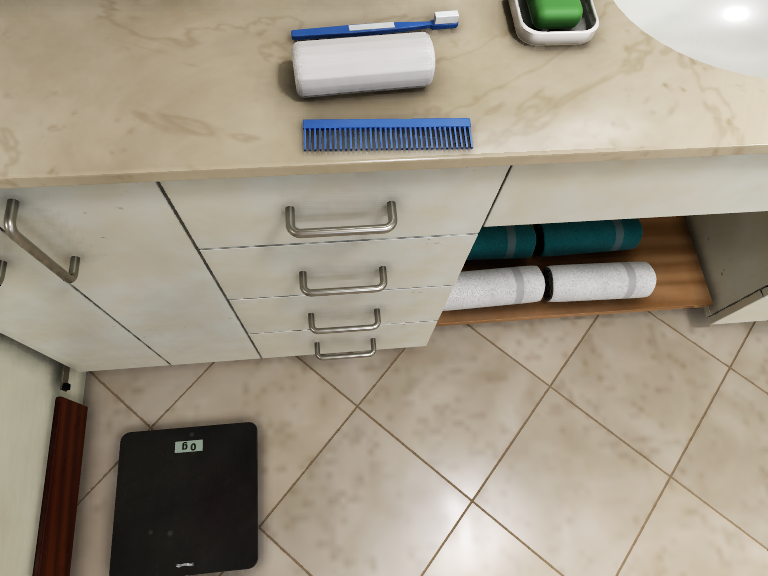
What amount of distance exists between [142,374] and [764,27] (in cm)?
137.3

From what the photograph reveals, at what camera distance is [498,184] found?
2.075ft

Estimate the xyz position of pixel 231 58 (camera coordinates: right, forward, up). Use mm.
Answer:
(-161, 572, 242)

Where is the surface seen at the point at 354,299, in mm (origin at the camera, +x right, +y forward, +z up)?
(-51, 938, -20)

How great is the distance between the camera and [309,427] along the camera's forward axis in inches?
49.61

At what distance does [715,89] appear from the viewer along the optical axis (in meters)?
0.594

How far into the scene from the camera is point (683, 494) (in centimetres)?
125.2

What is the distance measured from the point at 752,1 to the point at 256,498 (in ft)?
4.151

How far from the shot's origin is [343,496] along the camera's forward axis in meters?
1.208

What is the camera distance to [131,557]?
111.8 centimetres

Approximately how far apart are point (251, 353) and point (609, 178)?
2.706ft

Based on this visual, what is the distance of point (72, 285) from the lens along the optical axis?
0.786m

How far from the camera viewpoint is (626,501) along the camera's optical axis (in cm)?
123.9

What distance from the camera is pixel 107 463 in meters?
1.206

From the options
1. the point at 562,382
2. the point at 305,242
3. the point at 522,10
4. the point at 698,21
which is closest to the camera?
the point at 522,10

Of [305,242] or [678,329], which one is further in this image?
[678,329]

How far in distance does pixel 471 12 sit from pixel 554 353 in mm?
944

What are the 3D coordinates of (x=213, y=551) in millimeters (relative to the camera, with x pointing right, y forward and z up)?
(-356, 1131, -550)

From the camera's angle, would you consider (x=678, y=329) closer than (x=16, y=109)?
No

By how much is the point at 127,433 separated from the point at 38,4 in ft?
2.984

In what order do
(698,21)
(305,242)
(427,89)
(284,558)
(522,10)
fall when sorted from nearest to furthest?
(427,89) < (522,10) < (305,242) < (698,21) < (284,558)

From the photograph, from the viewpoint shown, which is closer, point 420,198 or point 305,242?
point 420,198

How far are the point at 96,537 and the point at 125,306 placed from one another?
0.604 metres
